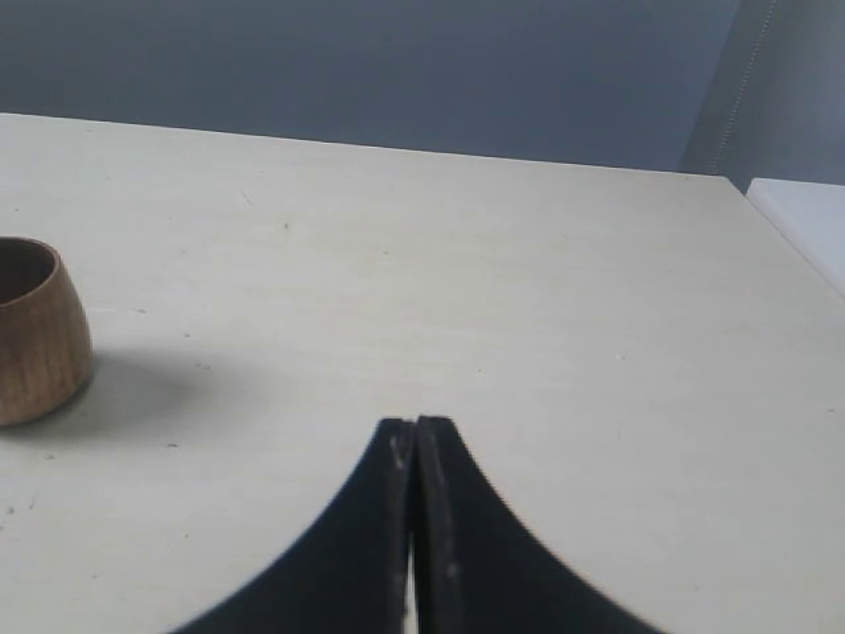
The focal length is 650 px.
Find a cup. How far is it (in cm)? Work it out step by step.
Location: (40, 332)
Opposite edges: (46, 245), (46, 415)
Size in pixels = 415 - 245 = 170 px
Real size ≈ 8.5 cm
Distance = focal length · real size / size in pixels = 650 · 8.5 / 170 = 32.5 cm
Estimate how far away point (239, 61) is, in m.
0.857
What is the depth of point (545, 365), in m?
0.410
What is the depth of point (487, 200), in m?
0.596
